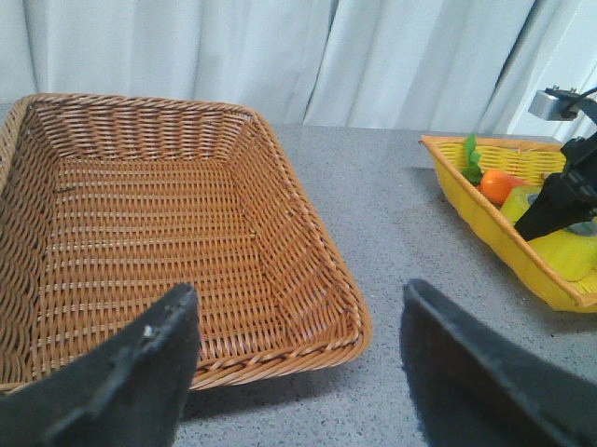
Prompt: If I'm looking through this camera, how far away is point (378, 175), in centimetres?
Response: Around 60.5 centimetres.

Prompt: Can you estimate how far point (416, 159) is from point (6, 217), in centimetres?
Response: They're about 51.7 centimetres apart.

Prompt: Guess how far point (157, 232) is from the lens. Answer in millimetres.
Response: Approximately 401 millimetres.

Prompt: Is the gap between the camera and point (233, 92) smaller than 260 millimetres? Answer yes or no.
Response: No

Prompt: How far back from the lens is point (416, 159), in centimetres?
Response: Around 67.0 centimetres.

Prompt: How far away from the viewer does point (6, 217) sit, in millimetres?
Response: Point (6, 217) sits about 318 millimetres away.

